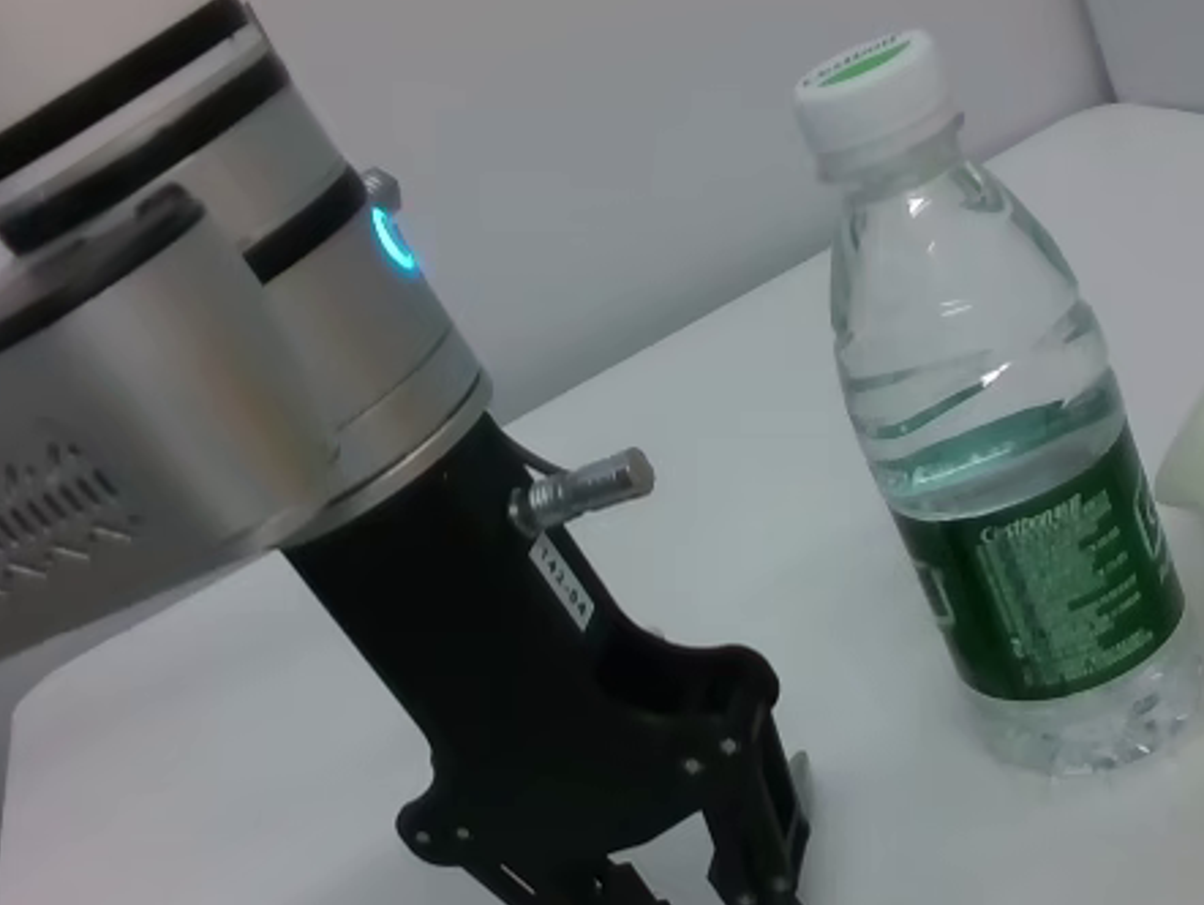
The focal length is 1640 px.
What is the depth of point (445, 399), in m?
0.296
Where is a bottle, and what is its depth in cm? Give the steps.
Position in the image: (1014, 481)
Opposite edges: (865, 43), (1107, 767)
Size in the image = sqrt((1107 - 865)^2 + (767 - 43)^2) = 763 px
Real size: about 17.9 cm
Depth = focal length * real size / size in the image = 1640 * 17.9 / 763 = 38.5 cm
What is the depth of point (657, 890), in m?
0.439
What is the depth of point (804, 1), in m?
0.784
